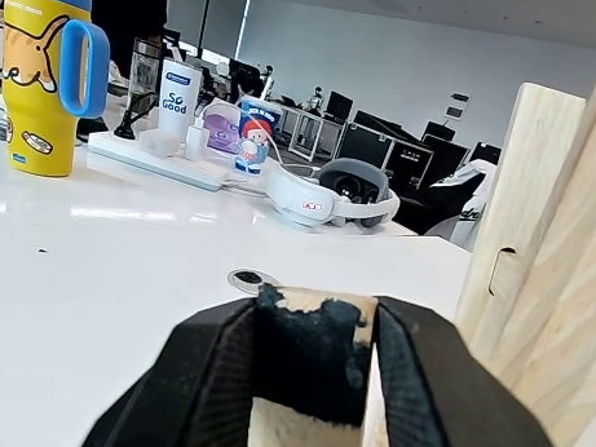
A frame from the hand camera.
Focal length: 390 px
Prompt: Compute the depth of the surface at (295, 193) in camera coordinates.
1. 646 millimeters 2. 333 millimeters
Response: 1.

Prompt: Distance from the surface at (291, 302) to the surface at (252, 317)? Roughly is fine.
Response: 10 millimeters

Prompt: So how far away from us is the surface at (208, 246) in this picture?
1. 458 millimeters 2. 239 millimeters 3. 125 millimeters
Response: 1.

